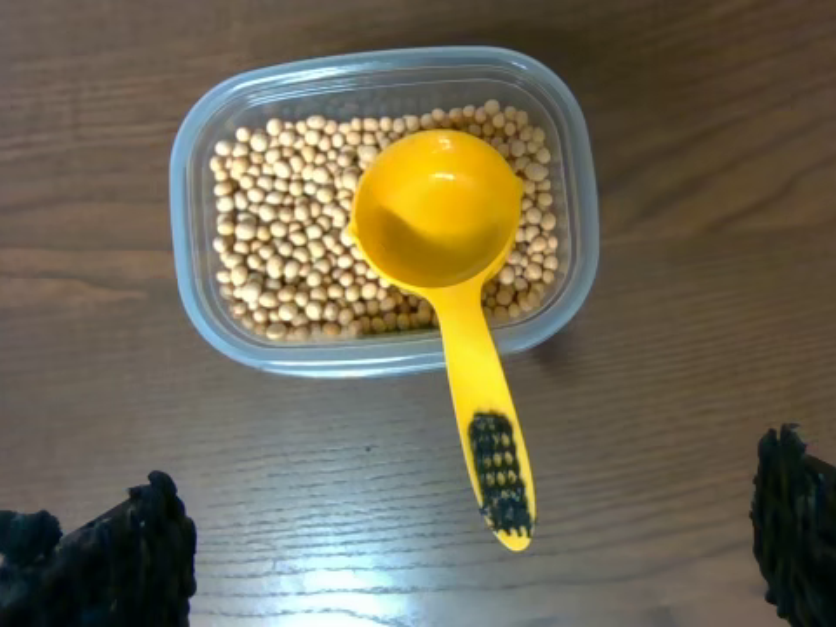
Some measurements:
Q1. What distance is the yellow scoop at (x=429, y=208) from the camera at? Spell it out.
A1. two hundred twenty-seven millimetres

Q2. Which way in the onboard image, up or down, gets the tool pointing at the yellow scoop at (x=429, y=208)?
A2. up

